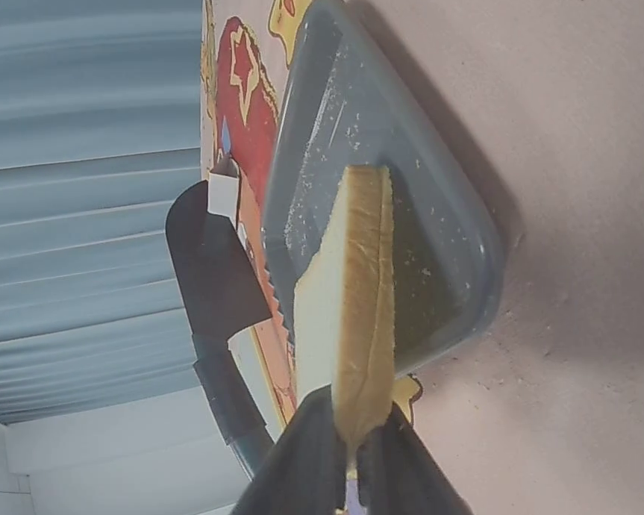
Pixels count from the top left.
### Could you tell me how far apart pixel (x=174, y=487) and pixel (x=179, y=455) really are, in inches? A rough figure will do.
12 inches

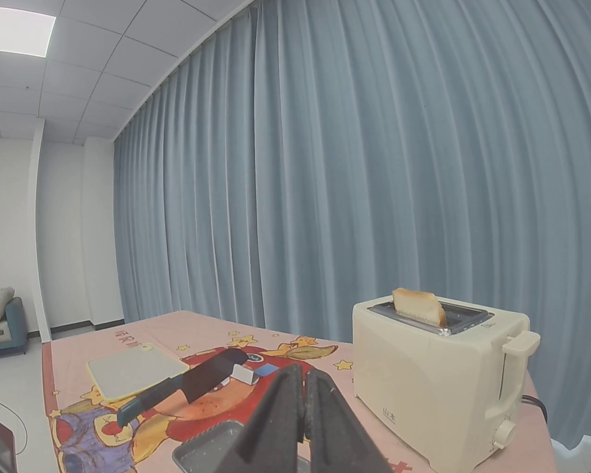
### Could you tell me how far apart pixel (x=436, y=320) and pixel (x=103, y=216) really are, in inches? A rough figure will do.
164 inches

